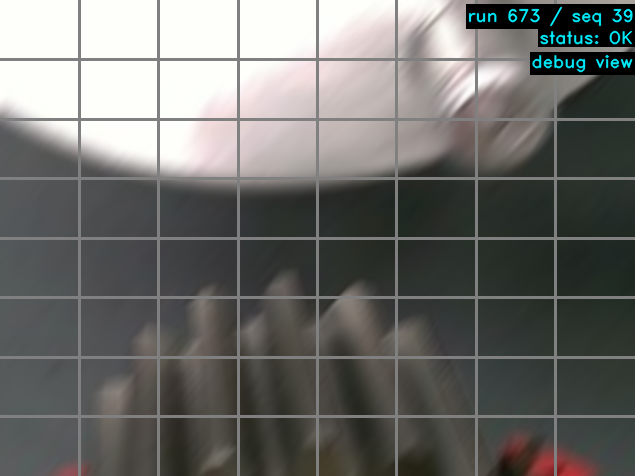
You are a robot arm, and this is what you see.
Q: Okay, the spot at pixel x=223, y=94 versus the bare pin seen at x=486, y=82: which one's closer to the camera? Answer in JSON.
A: {"value": "bare pin seen at x=486, y=82"}
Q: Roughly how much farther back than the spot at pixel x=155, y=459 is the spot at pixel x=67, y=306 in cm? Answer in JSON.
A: {"value_cm": 8.1}
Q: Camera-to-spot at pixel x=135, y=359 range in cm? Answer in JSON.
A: {"value_cm": 9.3}
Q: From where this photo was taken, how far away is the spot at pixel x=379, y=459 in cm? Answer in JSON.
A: {"value_cm": 8.1}
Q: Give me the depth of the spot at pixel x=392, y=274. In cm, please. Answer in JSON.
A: {"value_cm": 16.2}
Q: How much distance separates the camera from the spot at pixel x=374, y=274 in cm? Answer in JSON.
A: {"value_cm": 16.2}
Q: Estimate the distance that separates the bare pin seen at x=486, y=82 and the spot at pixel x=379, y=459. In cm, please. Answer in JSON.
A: {"value_cm": 5.2}
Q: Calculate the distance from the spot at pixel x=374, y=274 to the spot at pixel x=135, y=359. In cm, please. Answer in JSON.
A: {"value_cm": 7.5}
